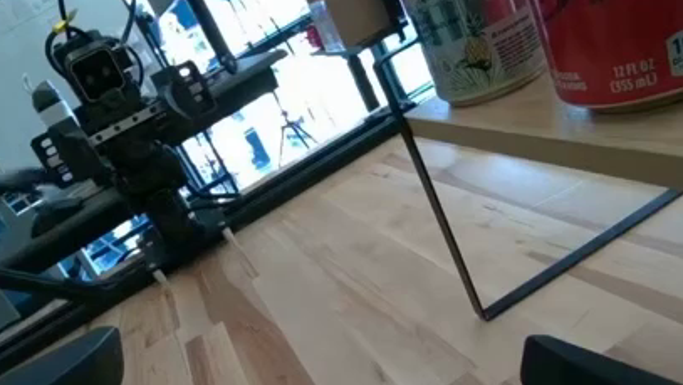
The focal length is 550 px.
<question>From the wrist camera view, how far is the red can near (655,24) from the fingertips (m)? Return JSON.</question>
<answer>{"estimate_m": 0.145}</answer>
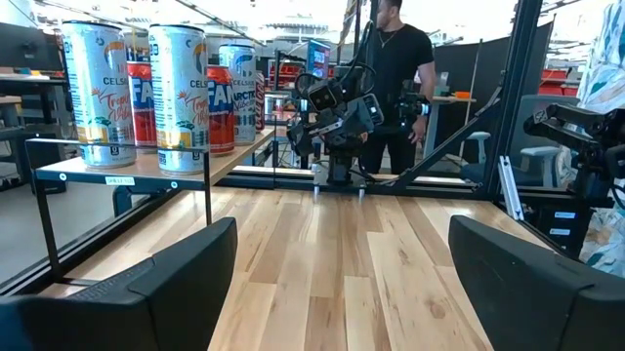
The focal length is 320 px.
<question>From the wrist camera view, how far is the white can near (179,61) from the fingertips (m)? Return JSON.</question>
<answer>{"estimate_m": 0.297}</answer>
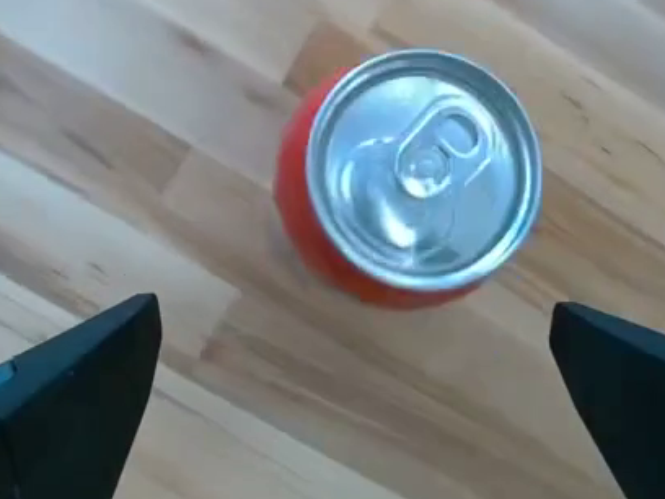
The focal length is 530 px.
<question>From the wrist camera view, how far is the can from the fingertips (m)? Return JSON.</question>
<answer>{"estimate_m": 0.032}</answer>
